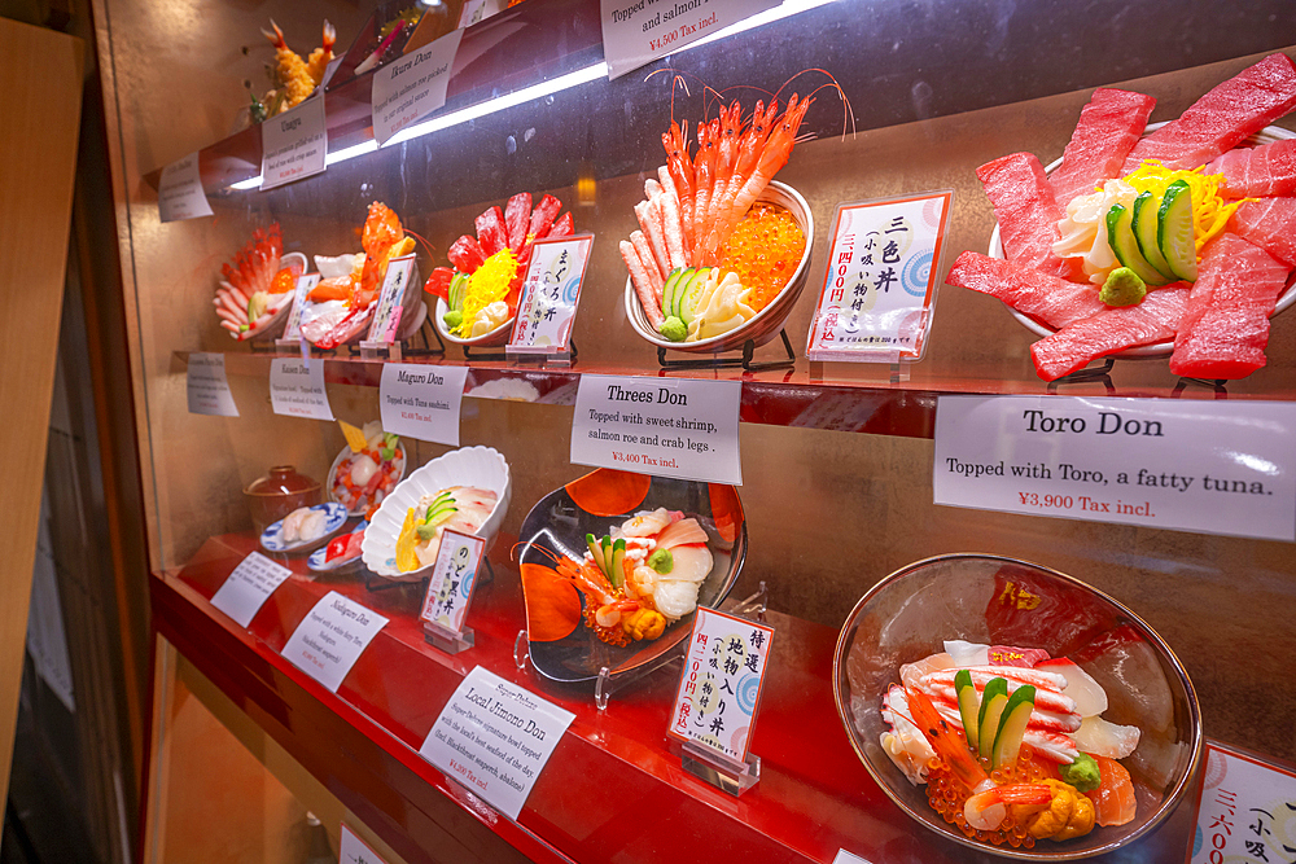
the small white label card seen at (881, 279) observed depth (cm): 54.9
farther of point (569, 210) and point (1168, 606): point (569, 210)
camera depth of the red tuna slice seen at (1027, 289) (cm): 51.9
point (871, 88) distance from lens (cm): 64.3
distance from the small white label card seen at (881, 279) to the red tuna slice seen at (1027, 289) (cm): 9.0
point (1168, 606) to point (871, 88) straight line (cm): 44.9
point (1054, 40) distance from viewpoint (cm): 57.6
